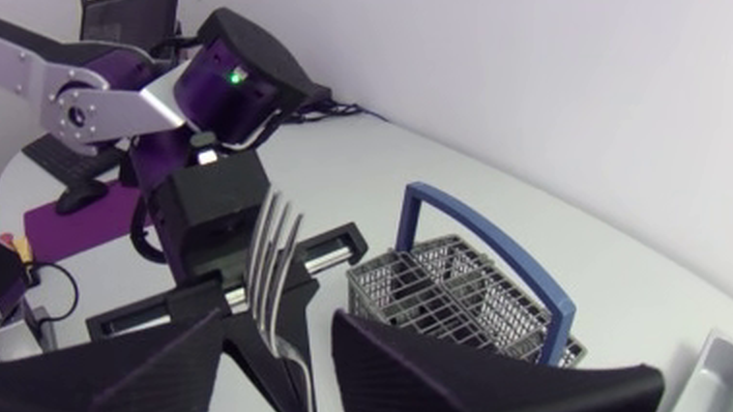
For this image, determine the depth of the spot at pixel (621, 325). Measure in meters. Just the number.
0.535

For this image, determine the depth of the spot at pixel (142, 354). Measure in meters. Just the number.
0.058

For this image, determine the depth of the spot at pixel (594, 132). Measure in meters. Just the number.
0.731

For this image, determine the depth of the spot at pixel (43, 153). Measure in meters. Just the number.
0.982

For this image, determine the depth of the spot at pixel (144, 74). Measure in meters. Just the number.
0.249

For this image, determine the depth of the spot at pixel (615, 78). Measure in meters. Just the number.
0.658

